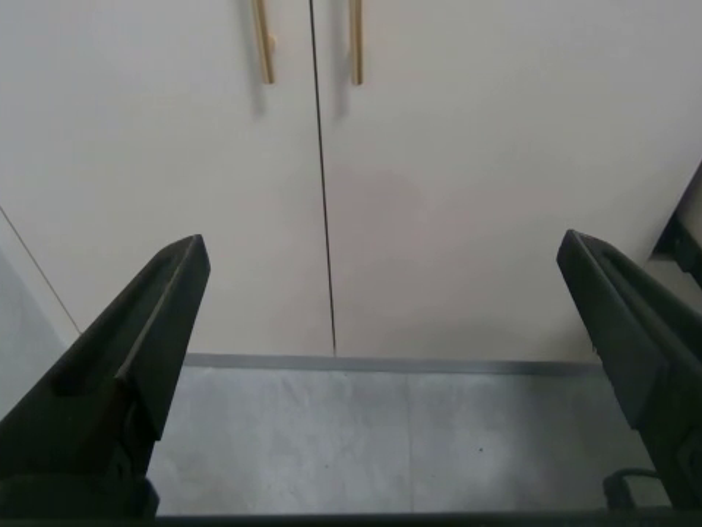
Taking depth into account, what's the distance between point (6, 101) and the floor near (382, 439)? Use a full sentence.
Between point (6, 101) and the floor near (382, 439), the distance is 25.3 inches.
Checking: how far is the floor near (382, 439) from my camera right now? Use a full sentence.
Along the camera's viewing axis, the floor near (382, 439) is 29.2 inches out.
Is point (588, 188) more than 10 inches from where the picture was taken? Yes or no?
Yes
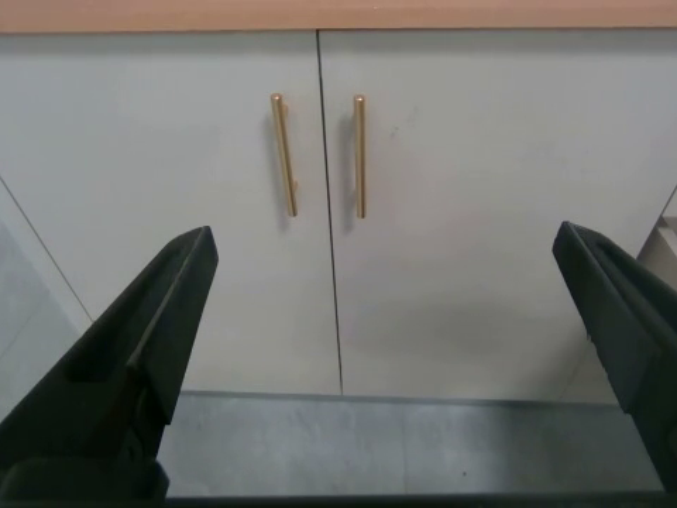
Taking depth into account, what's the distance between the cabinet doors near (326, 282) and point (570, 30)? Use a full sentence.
Between the cabinet doors near (326, 282) and point (570, 30), the distance is 16.0 inches.
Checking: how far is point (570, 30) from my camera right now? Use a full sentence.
Along the camera's viewing axis, point (570, 30) is 15.8 inches out.
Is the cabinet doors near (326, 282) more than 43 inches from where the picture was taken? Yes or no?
No
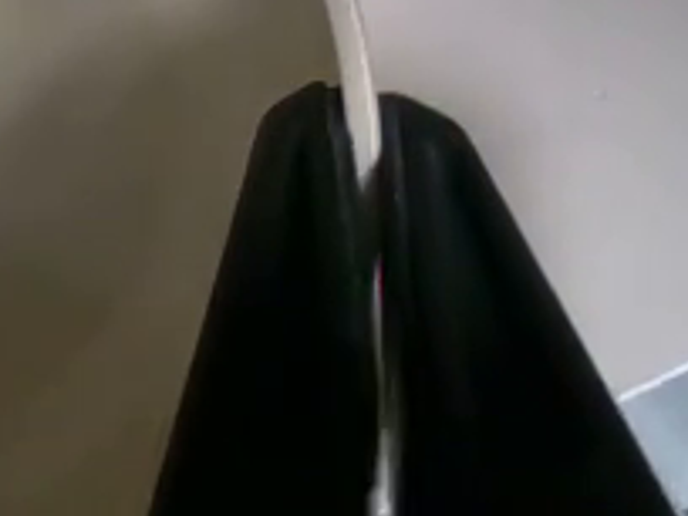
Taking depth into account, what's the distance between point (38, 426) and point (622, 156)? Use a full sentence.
Between point (38, 426) and point (622, 156), the distance is 4.0 inches.
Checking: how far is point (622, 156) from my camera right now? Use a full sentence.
Along the camera's viewing axis, point (622, 156) is 7.0 inches out.
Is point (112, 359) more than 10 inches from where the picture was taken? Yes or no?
No
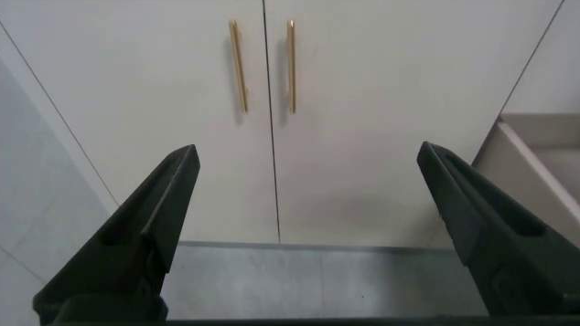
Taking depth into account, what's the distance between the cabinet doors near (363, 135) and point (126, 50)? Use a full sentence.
Between the cabinet doors near (363, 135) and point (126, 50), the distance is 16.4 inches.
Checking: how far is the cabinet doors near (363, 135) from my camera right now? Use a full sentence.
Along the camera's viewing axis, the cabinet doors near (363, 135) is 22.0 inches out.
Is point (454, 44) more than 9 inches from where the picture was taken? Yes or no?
Yes
